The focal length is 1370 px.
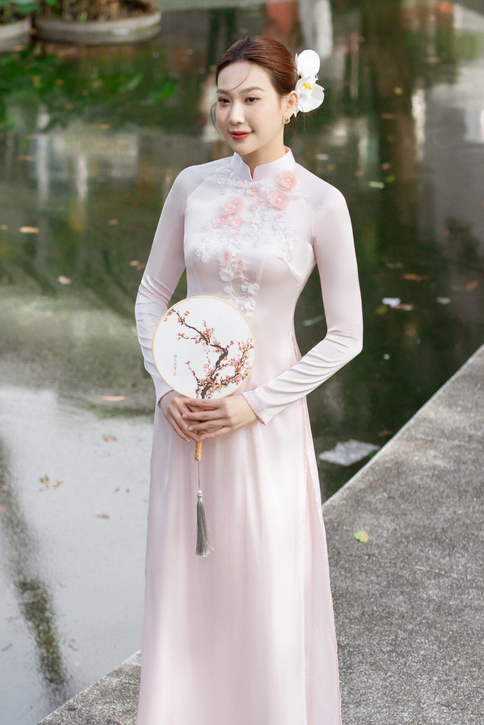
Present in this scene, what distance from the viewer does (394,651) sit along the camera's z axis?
4.83 meters

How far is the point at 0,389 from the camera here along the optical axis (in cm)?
745

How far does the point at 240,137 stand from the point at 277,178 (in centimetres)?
16

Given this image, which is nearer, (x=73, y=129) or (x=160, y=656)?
(x=160, y=656)

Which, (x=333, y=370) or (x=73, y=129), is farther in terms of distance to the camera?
(x=73, y=129)

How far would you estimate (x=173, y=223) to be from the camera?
3594 millimetres

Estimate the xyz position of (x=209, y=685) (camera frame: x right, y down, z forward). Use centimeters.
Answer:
(-9, 88, 369)

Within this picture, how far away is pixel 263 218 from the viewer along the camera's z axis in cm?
342

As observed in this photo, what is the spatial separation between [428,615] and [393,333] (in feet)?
11.3

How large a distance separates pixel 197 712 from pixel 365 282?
18.5 ft

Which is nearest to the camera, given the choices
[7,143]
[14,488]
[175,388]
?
[175,388]

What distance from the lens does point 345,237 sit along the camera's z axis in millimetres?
3442

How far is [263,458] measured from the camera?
3.54 meters

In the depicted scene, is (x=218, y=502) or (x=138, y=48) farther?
(x=138, y=48)

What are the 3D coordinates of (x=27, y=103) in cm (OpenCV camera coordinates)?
(-201, -244, 1300)

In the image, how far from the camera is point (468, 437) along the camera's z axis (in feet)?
21.0

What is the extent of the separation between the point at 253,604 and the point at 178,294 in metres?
5.16

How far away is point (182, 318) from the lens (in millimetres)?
3361

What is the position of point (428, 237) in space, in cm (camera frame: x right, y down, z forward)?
(134, -90, 989)

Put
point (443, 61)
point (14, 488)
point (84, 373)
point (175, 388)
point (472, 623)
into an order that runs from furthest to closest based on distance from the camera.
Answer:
point (443, 61) → point (84, 373) → point (14, 488) → point (472, 623) → point (175, 388)

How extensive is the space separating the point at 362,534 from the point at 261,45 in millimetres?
2750

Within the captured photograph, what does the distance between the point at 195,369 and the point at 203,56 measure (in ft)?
39.1

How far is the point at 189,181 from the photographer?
139 inches
